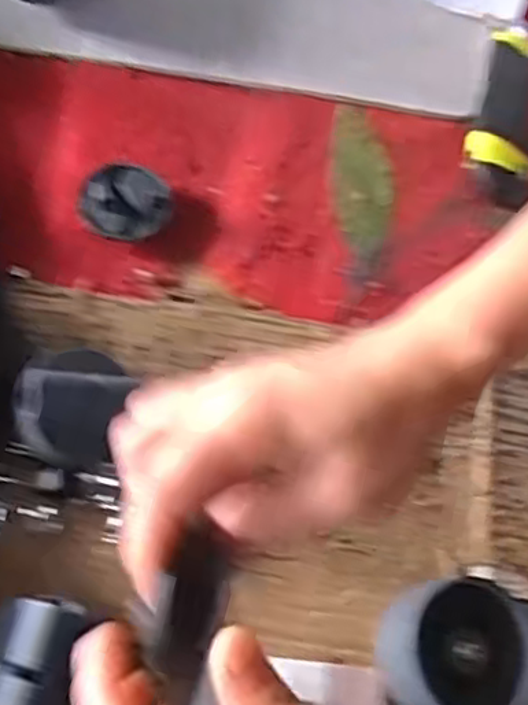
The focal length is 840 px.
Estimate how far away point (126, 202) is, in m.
0.520
